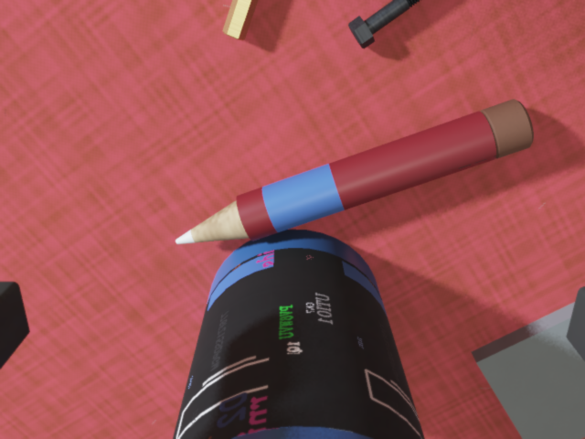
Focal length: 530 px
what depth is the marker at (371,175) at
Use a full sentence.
From the viewpoint of this photo, the marker at (371,175) is 165 mm away.
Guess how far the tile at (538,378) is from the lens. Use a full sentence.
Measured from the camera, the tile at (538,378) is 209 mm away.
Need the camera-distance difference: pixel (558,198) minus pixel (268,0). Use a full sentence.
The depth offset of pixel (558,198) relative to pixel (268,0) is 27 mm.
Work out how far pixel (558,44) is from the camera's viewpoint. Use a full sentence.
Pixel (558,44) lies at roughly 165 mm from the camera.
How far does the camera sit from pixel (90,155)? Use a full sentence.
The range from the camera to pixel (90,155) is 178 mm.
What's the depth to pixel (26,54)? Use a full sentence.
The distance from the camera to pixel (26,54) is 164 mm.
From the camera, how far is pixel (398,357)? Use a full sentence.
Measured from the camera, pixel (398,357) is 151 mm away.
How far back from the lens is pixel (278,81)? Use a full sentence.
The camera sees pixel (278,81) at a depth of 169 mm.
